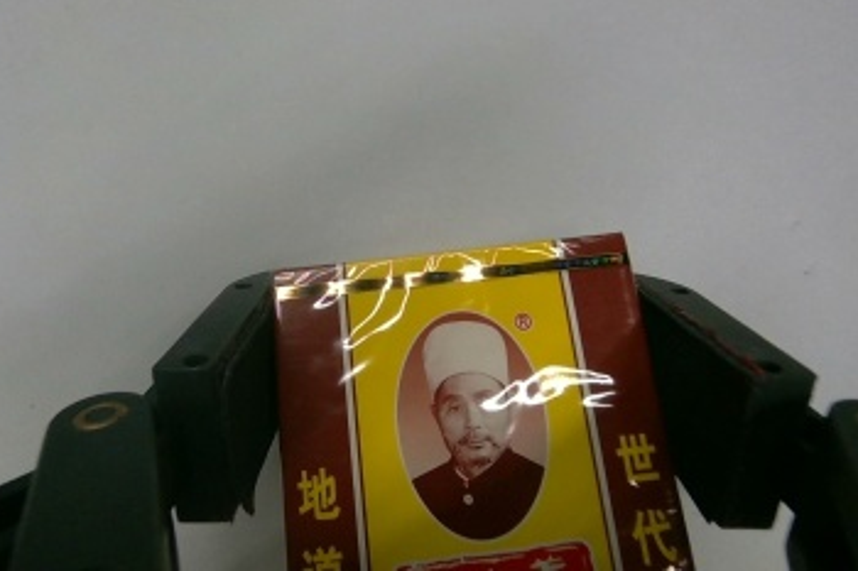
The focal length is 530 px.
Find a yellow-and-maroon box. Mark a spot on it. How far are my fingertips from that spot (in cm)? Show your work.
Where the fingertips would meet: at (447, 312), depth: about 11.4 cm
Yellow-and-maroon box: at (471, 442), depth: about 7.1 cm
Ahead = object depth - fingertip depth = 7.1 - 11.4 = -4.3 cm
Right of the fingertips: about 0.0 cm
Down from the fingertips: about 1.5 cm
Straight-line distance = sqrt(ahead^2 + right^2 + down^2) = sqrt((-4.3)^2 + 0.0^2 + 1.5^2) = 4.6 cm
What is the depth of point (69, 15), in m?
0.129
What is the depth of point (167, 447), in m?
0.065
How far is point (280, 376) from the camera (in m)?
0.073
